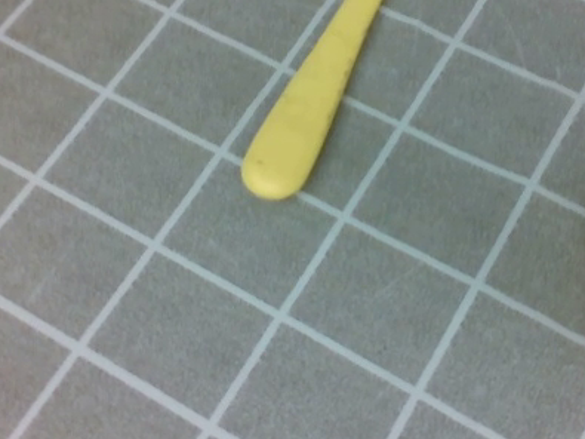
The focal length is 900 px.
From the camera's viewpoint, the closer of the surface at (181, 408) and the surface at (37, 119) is the surface at (181, 408).
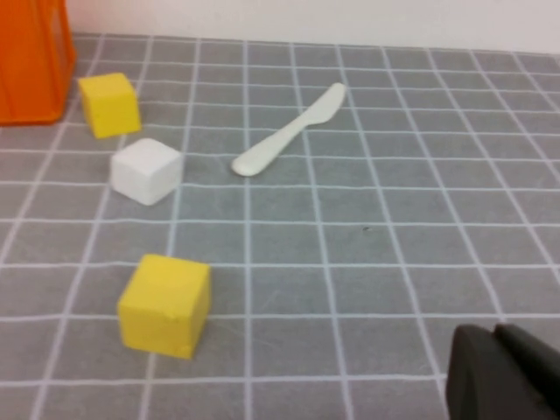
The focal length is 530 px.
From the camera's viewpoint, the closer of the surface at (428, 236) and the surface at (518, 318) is the surface at (518, 318).
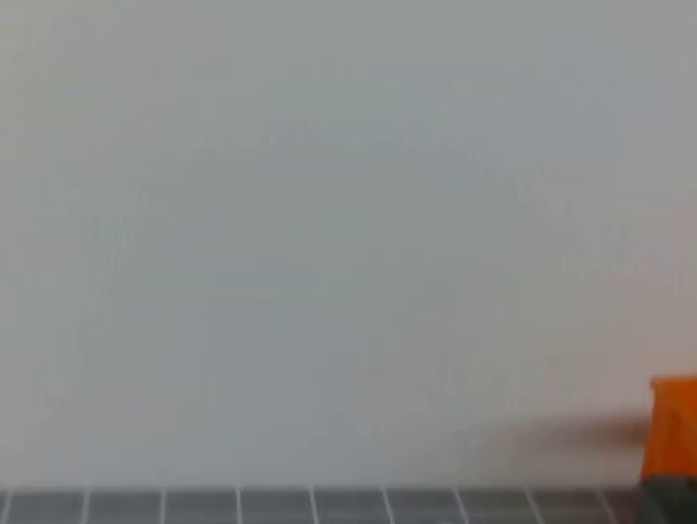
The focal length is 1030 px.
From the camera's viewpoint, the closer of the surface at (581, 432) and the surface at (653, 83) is the surface at (653, 83).
